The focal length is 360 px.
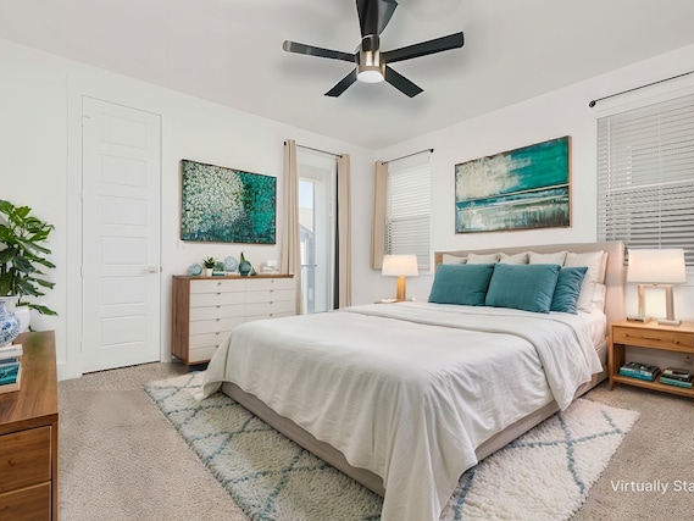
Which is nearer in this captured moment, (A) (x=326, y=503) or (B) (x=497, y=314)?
(A) (x=326, y=503)

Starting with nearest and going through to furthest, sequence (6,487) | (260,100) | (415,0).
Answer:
(6,487)
(415,0)
(260,100)

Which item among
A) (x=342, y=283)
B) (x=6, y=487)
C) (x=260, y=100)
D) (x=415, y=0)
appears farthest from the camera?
(x=342, y=283)

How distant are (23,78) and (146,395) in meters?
2.77

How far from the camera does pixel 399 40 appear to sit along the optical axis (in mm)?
2794

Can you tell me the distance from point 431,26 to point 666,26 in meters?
1.72

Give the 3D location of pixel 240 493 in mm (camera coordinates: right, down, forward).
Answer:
(-454, 1003, 1565)

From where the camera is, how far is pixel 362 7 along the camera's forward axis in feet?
7.28

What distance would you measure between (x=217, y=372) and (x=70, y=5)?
2740 mm

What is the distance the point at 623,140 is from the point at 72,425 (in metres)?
4.70

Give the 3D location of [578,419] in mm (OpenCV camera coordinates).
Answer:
(1456, 994, 2205)

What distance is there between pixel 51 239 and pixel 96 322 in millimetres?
796

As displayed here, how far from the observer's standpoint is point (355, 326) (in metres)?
2.35

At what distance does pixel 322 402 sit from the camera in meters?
1.70

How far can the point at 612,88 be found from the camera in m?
3.16

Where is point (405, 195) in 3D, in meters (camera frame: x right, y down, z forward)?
(0.84, -0.92, 5.10)

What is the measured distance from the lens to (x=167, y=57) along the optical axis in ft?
10.4

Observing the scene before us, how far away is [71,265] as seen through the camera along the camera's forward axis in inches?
125

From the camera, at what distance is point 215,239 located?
3.97 m

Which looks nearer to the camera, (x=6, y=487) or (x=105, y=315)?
(x=6, y=487)

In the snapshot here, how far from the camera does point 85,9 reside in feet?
8.46

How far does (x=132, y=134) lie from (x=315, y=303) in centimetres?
292

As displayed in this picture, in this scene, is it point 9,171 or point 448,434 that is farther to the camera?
point 9,171
